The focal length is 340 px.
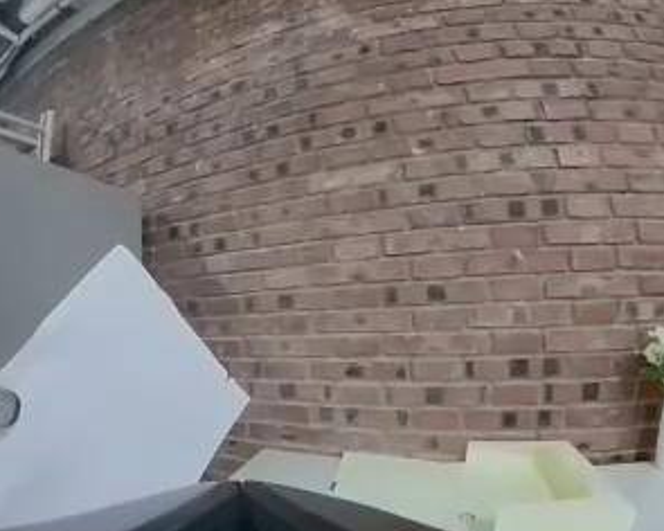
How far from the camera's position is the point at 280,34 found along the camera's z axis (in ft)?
3.124

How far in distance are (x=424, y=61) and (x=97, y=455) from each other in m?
1.027

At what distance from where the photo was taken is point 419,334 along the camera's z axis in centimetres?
78.6

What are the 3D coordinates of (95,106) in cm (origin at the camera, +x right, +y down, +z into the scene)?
(-89.0, -67.6, 111.2)

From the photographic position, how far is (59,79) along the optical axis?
1207mm

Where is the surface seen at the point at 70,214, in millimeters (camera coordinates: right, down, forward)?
(-599, -143, 655)

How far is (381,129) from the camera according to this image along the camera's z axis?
859 millimetres

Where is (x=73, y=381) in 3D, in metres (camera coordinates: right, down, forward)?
(-0.170, 0.074, 0.174)

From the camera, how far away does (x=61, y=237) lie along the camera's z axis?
0.623 metres

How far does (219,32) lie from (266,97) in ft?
1.150

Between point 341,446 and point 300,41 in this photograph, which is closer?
point 341,446

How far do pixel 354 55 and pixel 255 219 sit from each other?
52.5 cm

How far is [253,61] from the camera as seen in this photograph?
96.2cm

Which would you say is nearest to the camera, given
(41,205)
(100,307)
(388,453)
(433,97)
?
(100,307)

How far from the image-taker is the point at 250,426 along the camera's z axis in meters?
0.840

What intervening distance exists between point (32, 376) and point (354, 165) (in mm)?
813

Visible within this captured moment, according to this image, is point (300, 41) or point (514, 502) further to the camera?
point (300, 41)

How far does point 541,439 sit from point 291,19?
1299 mm

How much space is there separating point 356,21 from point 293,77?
0.800ft

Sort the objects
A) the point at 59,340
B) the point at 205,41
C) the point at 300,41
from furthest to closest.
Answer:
the point at 205,41, the point at 300,41, the point at 59,340

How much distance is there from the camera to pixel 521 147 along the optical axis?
786mm

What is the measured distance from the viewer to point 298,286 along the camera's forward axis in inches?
33.76

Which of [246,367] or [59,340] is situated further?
[246,367]
